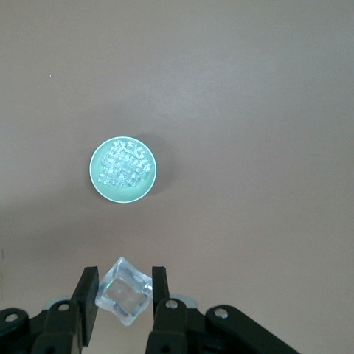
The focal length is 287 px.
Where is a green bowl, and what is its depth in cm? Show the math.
Location: (124, 172)
Opposite edges: (89, 170), (156, 170)
Size in pixels = 156 - 89 = 67 px
Real size ≈ 13.6 cm
Distance from the camera = focal length × real size / size in pixels = 287 × 13.6 / 67 = 58.3 cm
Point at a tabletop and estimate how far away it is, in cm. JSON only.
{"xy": [274, 110], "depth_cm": 59.4}
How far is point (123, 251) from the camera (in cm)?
65.3
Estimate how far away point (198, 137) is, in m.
0.61
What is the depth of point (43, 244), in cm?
65.6
